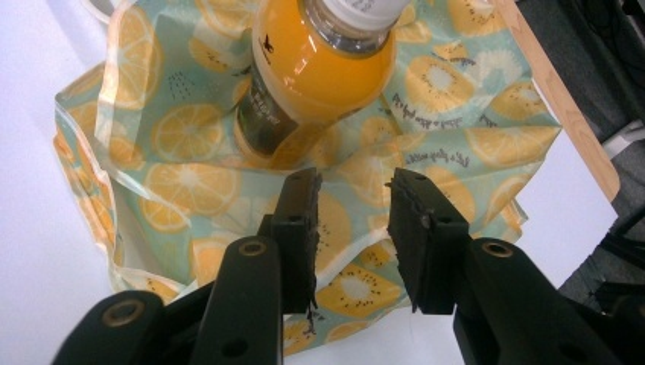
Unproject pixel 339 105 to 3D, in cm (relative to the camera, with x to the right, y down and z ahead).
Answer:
(0.7, -3.1, 13.2)

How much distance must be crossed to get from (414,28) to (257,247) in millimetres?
238

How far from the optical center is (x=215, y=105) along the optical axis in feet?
0.694

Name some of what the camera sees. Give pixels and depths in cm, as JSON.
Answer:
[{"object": "fruit-print cloth bag", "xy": [448, 114], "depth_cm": 21.3}]

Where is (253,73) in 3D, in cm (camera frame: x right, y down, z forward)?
(-3.1, -4.8, 14.8)

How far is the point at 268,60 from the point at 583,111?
158.4cm

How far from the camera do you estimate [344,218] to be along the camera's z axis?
174 mm

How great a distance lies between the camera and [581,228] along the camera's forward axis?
1.074 feet

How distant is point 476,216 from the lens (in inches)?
7.50

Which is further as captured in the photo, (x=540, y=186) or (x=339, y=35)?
(x=540, y=186)

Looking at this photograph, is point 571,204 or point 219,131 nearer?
point 219,131

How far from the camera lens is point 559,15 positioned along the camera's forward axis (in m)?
1.350

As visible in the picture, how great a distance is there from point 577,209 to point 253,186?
0.334 m

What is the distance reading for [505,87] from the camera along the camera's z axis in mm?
216

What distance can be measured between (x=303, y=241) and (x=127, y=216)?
0.460 ft

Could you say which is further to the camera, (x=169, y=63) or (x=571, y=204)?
(x=571, y=204)

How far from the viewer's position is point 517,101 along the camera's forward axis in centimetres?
21.3

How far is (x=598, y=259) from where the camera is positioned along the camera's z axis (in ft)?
3.766
